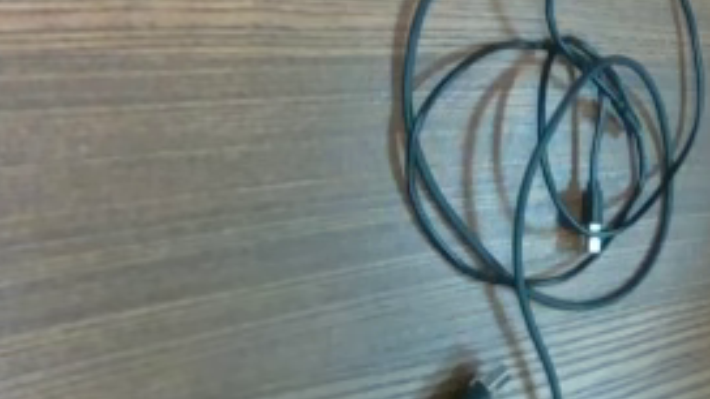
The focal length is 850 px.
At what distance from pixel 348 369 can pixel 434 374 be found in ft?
0.131

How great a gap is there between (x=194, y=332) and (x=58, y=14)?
0.109 meters

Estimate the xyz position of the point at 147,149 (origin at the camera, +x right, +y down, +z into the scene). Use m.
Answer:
(-0.065, -0.016, 0.287)

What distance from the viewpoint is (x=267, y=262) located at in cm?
30.8

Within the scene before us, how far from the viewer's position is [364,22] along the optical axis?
32.4 centimetres

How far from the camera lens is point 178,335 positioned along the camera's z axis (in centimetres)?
29.3

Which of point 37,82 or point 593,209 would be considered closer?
point 37,82

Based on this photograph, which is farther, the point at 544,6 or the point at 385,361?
the point at 544,6

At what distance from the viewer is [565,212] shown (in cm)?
37.5

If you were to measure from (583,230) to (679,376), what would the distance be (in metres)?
0.108

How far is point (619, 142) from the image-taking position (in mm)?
392

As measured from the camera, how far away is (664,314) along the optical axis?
41.2cm

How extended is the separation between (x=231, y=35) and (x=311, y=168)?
5.4 centimetres

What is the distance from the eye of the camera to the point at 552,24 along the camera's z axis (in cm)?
36.9

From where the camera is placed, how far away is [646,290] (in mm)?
404

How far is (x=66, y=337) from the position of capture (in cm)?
27.7

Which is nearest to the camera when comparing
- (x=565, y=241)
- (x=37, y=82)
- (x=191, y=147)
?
(x=37, y=82)

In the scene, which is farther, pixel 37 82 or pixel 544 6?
pixel 544 6

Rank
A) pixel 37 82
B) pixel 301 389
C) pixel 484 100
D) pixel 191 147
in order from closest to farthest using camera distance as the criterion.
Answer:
1. pixel 37 82
2. pixel 191 147
3. pixel 301 389
4. pixel 484 100

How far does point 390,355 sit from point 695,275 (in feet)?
0.619

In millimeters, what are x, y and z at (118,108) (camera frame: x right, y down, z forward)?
(-73, -29, 283)

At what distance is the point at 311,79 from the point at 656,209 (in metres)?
0.195

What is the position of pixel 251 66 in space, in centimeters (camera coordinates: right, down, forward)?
(-3.4, -4.6, 30.4)
